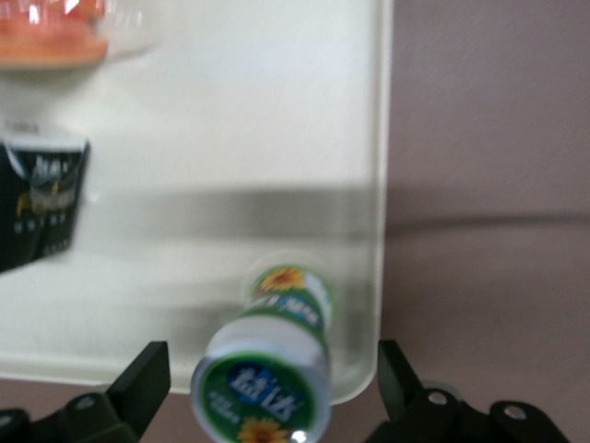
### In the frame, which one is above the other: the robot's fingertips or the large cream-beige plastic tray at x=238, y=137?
The large cream-beige plastic tray at x=238, y=137.

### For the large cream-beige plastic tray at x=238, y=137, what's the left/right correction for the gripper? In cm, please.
2.4 cm to the left.

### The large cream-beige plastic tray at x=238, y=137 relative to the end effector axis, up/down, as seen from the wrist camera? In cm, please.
9.3 cm up.

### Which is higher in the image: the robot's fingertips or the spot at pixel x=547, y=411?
The robot's fingertips.

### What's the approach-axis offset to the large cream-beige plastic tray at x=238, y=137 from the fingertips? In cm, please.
5.2 cm.

